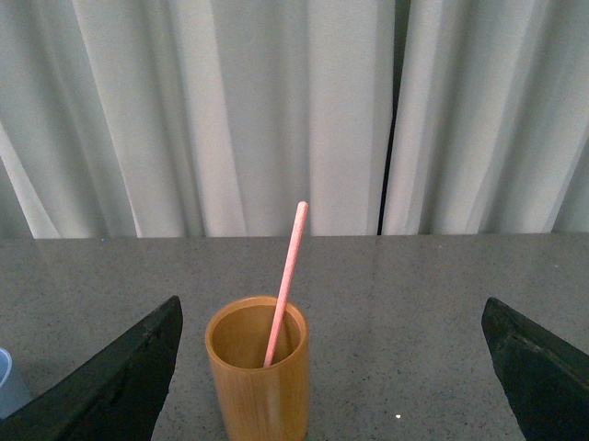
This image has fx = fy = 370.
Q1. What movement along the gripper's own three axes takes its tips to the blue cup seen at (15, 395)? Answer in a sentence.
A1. You'd move 0.242 m left, 0.206 m down and 0.115 m forward.

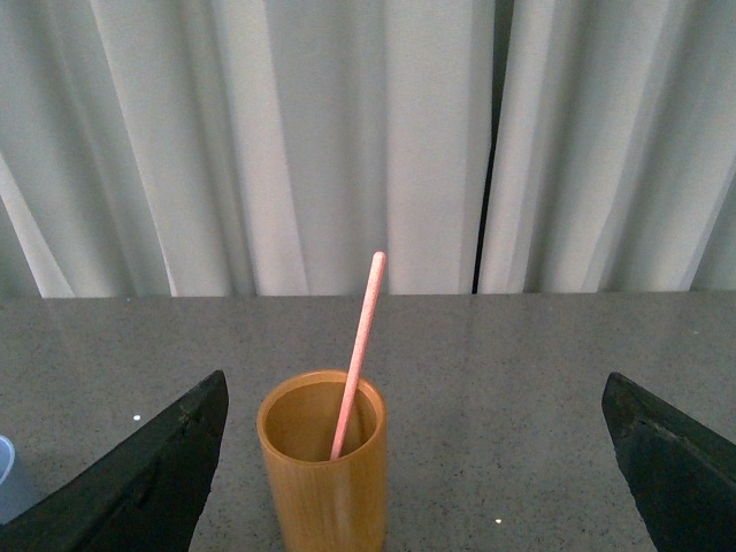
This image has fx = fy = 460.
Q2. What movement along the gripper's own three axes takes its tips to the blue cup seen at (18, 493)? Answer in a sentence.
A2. You'd move 0.243 m left, 0.206 m down and 0.116 m forward.

